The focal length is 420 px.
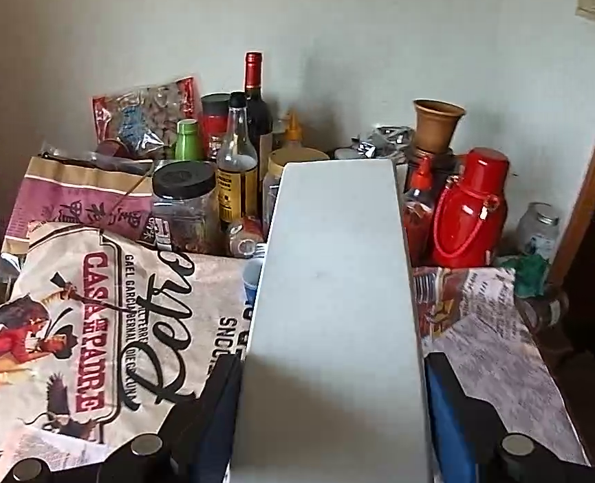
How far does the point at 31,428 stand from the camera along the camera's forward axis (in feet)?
1.204

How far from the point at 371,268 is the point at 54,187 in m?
0.657

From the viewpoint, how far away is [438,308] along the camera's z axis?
56.1 cm

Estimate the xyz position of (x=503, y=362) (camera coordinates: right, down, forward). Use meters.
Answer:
(0.259, 0.152, 0.473)

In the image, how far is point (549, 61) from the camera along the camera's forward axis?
72.2 cm

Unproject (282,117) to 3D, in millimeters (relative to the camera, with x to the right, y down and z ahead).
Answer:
(-33, -255, 843)

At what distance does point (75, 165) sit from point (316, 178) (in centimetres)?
62.9

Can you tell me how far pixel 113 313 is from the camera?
524 millimetres

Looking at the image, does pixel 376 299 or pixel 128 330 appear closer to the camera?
pixel 376 299

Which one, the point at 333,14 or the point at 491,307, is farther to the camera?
the point at 333,14

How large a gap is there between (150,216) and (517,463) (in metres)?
0.626

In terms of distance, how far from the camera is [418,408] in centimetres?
9.6

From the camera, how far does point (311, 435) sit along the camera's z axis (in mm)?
96

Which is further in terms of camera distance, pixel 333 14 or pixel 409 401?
pixel 333 14

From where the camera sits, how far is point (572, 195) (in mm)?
891

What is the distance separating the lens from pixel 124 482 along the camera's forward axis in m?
0.064

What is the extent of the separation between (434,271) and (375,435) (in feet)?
1.769

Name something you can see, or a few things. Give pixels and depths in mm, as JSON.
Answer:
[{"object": "desk", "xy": [505, 365], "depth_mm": 466}, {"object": "long white box", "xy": [333, 338], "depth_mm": 115}]
